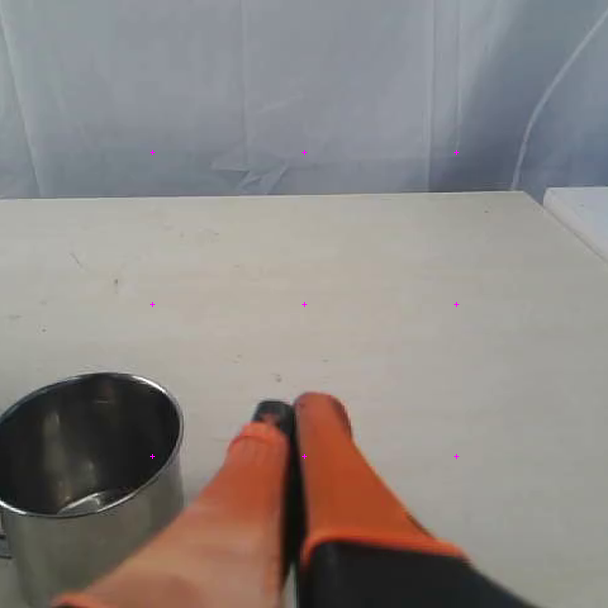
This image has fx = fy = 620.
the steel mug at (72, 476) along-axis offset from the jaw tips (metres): 0.166
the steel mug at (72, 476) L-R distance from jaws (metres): 0.113 left
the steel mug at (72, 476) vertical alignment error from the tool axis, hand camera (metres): 0.135 down
